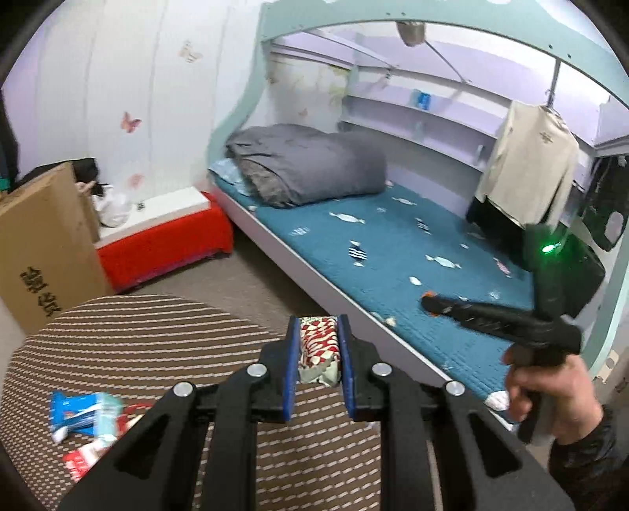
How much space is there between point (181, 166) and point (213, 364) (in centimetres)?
142.8

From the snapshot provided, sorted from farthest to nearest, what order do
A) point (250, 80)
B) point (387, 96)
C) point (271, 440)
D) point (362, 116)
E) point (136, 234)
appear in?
1. point (362, 116)
2. point (387, 96)
3. point (250, 80)
4. point (136, 234)
5. point (271, 440)

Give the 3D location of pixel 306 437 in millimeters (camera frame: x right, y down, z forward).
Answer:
(-9, 167, 188)

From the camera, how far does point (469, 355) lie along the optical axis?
1.922 ft

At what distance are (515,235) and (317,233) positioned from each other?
43.51 inches

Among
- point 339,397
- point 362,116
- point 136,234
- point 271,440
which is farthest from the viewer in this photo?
point 362,116

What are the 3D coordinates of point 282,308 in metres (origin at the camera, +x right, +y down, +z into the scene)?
(-0.168, 0.233, 1.209)

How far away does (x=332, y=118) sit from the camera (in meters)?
1.780

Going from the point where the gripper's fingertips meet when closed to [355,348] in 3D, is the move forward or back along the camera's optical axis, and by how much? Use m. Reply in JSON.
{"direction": "back", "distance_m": 0.041}

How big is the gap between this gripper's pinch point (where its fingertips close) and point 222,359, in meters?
0.169

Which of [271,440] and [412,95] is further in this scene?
[412,95]

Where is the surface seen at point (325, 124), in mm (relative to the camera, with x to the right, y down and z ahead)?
(81, -1147, 1781)

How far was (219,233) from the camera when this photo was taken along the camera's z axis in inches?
51.82

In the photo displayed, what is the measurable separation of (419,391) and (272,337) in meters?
0.235

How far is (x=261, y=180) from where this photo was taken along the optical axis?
106.0cm

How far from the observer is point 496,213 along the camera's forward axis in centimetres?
103.3

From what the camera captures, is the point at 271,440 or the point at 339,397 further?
the point at 339,397

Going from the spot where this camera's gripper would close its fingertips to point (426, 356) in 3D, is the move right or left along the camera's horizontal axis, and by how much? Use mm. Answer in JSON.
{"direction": "right", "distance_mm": 316}

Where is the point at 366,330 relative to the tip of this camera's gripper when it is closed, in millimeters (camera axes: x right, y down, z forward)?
(163, 184, 618)

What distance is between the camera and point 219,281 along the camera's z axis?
1.295 meters

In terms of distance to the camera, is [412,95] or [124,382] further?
[412,95]

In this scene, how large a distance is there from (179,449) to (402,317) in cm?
72.9

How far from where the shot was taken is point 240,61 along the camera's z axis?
1.053 m

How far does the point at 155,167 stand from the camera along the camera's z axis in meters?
1.128

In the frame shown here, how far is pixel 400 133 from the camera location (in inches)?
59.92

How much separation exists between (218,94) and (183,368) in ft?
4.974

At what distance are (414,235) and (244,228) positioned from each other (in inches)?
34.10
